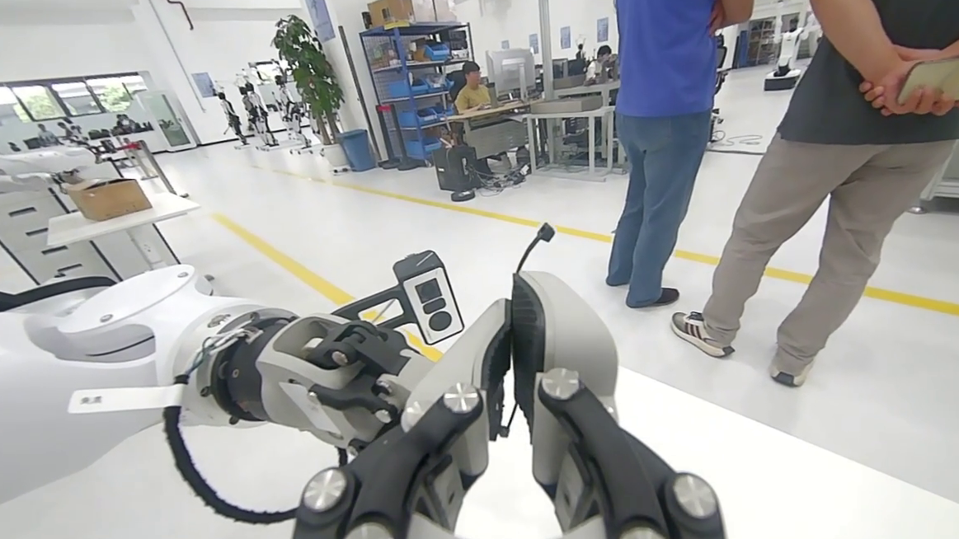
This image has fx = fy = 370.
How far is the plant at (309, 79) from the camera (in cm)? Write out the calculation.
Physical size ≈ 52.4 cm
Edge pixels: (296, 86), (331, 68)
Apparent size = √((331 − 296)² + (86 − 68)²) = 39 px
Distance from the camera = focal length × physical size ÷ apparent size = 370 × 52.4 ÷ 39 = 497.1 cm
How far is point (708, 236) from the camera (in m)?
2.416
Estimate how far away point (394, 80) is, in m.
4.623
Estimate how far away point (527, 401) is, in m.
0.108
